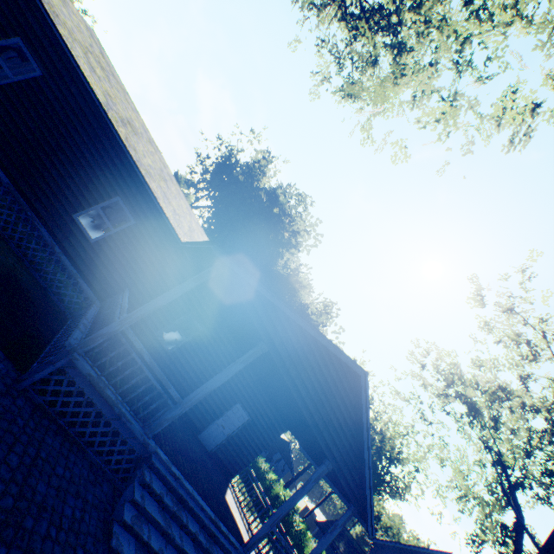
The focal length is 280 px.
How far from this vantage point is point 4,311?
6273 mm

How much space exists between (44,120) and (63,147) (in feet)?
2.80

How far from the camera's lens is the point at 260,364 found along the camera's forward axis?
33.7ft

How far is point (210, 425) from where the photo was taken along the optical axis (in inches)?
485

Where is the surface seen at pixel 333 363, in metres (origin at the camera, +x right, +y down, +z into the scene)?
(1.78, 2.72, 8.67)

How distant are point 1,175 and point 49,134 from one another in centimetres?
188

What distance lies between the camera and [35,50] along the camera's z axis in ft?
27.7

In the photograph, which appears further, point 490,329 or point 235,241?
point 235,241

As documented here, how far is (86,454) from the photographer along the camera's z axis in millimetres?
5848

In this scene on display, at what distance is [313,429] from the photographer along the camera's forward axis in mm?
8578

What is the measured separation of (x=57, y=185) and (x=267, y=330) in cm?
834

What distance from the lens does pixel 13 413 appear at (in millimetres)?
4680

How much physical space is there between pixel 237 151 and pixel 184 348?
3193 centimetres

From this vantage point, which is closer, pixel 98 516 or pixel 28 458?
pixel 28 458

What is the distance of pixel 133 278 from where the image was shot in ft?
33.9

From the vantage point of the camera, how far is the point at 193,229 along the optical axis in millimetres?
13094

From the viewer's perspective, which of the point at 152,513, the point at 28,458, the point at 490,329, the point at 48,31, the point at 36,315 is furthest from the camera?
the point at 490,329

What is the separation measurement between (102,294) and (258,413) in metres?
8.73

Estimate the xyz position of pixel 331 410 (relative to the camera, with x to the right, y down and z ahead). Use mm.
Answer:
(1755, 4270, 8844)

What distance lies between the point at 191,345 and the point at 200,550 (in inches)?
251

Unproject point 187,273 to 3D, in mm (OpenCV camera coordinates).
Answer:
(-3621, -122, 11195)

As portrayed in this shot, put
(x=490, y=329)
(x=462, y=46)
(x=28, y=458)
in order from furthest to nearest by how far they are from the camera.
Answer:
(x=490, y=329), (x=462, y=46), (x=28, y=458)
